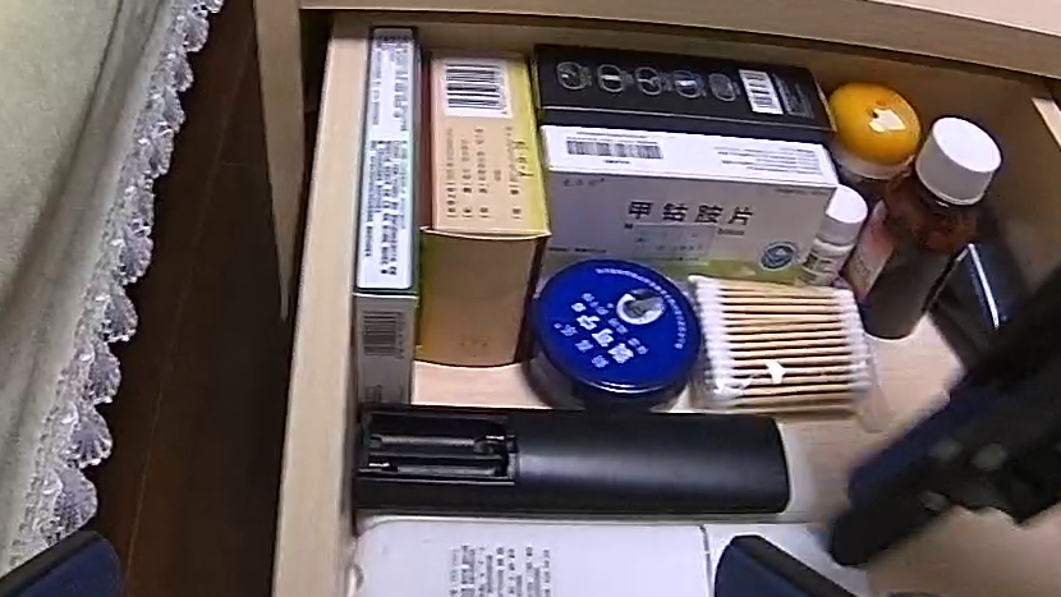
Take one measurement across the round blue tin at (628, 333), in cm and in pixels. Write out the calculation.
Actual size ≈ 6.1 cm
Edges: (530, 330), (700, 336)
Size in the image = sqrt((700 - 530)^2 + (336 - 330)^2) = 170 px
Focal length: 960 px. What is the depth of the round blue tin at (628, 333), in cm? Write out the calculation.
Distance from the camera = focal length * actual size / size in the image = 960 * 6.1 / 170 = 34.4 cm
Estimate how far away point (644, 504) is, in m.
0.285
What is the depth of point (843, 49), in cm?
35.3
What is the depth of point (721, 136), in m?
0.336
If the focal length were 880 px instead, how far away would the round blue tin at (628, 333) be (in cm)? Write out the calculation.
Distance from the camera = focal length * actual size / size in the image = 880 * 6.1 / 170 = 31.6 cm
